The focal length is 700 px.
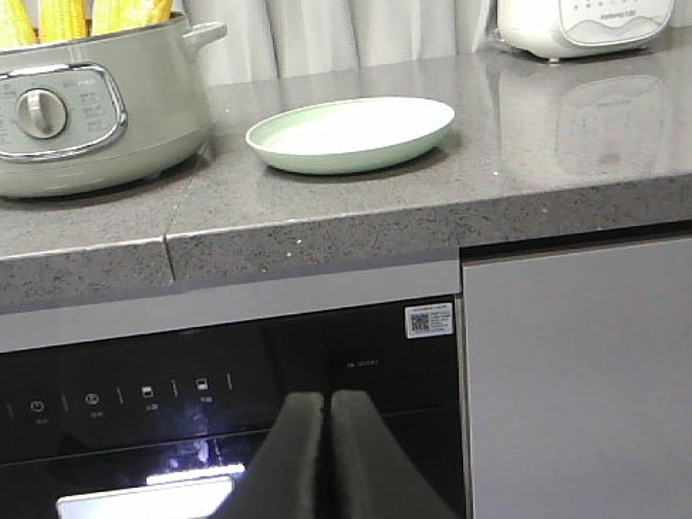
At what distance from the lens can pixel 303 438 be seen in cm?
9.7

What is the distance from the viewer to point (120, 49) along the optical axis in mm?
597

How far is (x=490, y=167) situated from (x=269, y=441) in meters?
0.53

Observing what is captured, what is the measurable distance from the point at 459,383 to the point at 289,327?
160 mm

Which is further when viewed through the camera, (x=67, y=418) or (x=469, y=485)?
(x=469, y=485)

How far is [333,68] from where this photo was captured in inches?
44.50

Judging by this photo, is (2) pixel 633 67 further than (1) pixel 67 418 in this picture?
Yes

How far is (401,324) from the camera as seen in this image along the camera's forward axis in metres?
0.60

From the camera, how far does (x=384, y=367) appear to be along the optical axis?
24.14 inches

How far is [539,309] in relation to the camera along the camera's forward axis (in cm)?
59.5

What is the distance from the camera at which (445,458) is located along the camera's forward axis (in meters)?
0.66

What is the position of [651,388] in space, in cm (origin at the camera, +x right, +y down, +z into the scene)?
(27.0, 11.5, 63.5)

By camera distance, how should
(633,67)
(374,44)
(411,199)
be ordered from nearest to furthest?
(411,199)
(633,67)
(374,44)

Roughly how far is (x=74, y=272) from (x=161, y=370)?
0.378 ft

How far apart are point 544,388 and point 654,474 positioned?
15.2 cm

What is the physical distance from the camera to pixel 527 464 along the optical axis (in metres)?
0.66

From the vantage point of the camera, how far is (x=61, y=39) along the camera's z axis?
28.53 inches

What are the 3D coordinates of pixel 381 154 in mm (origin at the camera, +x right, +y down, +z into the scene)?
(30, -88, 595)

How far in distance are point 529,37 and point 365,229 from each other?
0.56 meters

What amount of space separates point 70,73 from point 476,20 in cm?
72.0

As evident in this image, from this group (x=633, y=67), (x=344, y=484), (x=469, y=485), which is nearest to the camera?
(x=344, y=484)

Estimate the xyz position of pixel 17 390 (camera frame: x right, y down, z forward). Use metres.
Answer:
(-0.279, 0.111, 0.596)

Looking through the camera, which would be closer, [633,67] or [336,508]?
[336,508]
